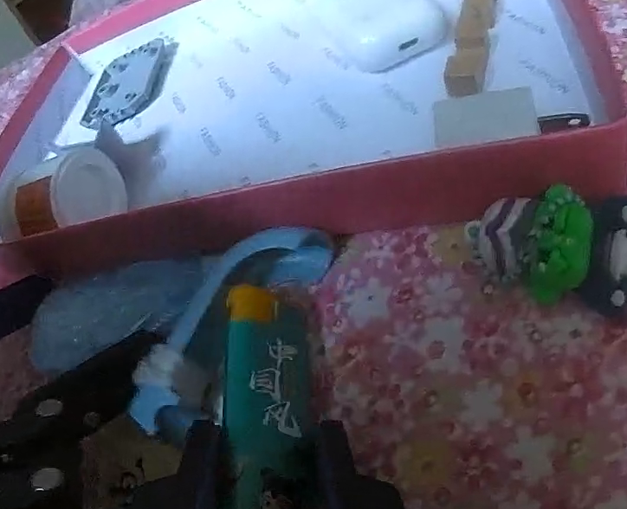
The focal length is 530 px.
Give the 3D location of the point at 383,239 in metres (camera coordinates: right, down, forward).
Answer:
(0.021, -0.005, 0.157)

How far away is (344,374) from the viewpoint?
138mm

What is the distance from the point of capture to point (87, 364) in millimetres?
141

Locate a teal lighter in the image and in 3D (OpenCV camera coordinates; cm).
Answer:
(270, 412), at (-1.0, 3.6, 11.7)

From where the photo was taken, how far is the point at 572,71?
16.2 centimetres

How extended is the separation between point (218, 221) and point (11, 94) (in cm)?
45.3

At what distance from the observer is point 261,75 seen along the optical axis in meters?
0.231

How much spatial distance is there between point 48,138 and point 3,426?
224mm

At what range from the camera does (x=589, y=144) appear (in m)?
0.115

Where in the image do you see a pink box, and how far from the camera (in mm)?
(295, 203), 148 mm

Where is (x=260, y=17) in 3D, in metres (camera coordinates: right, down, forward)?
(-0.027, -0.129, 0.268)

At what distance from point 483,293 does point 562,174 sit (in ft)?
0.123

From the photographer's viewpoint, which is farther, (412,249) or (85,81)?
(85,81)

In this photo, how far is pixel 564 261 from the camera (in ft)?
0.379

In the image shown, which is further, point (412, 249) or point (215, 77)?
point (215, 77)

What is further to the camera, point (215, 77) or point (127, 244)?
point (215, 77)

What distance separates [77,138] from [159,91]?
0.057 metres

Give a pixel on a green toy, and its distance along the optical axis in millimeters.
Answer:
(556, 243), 117 millimeters

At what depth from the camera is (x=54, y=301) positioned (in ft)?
0.608

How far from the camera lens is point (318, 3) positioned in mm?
253
